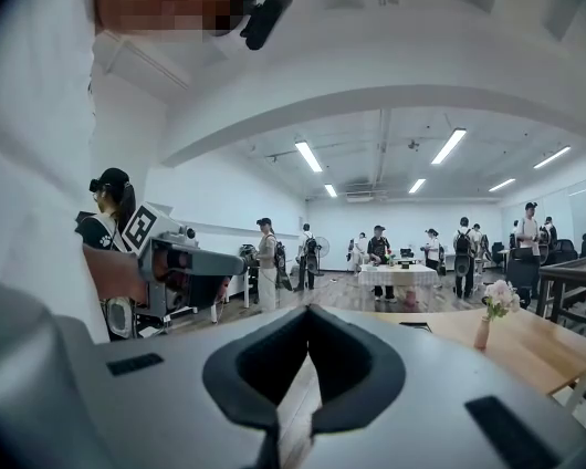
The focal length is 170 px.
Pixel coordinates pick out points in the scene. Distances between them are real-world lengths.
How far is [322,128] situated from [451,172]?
4669 millimetres

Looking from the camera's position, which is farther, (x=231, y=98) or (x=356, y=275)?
(x=356, y=275)

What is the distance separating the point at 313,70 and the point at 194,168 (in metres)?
2.270

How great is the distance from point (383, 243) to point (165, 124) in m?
4.052

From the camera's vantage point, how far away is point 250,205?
12.255ft

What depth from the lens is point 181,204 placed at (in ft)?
7.391

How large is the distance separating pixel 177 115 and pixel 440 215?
7.423m

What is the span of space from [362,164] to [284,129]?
2.391 meters

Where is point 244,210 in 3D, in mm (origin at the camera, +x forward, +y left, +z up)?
(3595, 1063, 516)

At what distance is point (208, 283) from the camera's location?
23.4 centimetres

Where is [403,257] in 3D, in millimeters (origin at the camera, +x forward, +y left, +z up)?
(4088, -3069, -673)

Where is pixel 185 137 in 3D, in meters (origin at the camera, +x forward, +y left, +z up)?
(1.435, 1.148, 0.987)

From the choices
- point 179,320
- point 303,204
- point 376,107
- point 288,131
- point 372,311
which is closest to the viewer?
point 376,107

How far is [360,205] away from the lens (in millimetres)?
5807

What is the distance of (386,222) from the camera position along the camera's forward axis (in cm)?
540.5

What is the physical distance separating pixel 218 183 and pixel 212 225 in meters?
0.771

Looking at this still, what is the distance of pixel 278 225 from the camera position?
15.956ft

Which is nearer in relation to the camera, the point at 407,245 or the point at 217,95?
the point at 217,95

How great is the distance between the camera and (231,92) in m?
1.190

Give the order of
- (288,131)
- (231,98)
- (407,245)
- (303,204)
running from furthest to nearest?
(303,204) > (407,245) > (288,131) > (231,98)

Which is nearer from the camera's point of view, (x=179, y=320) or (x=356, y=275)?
(x=179, y=320)

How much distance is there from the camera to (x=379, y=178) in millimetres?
4851

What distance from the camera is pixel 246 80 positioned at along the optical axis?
1.127 m
